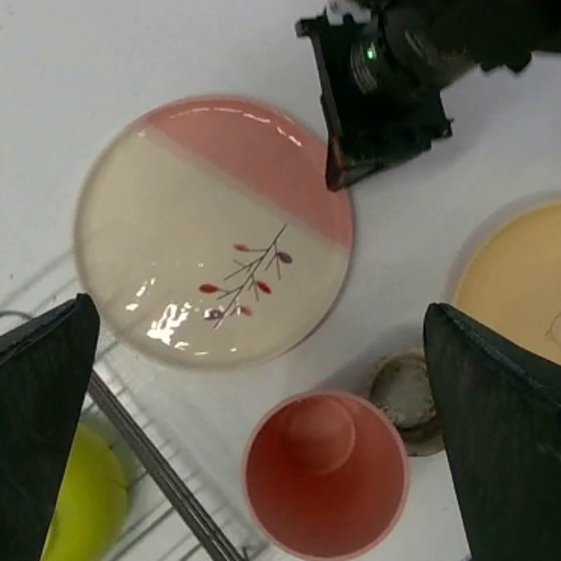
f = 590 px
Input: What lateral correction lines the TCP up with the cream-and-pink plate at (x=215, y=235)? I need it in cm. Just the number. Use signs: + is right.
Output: -4.8
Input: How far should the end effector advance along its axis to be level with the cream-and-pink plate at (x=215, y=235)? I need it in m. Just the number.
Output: 0.213
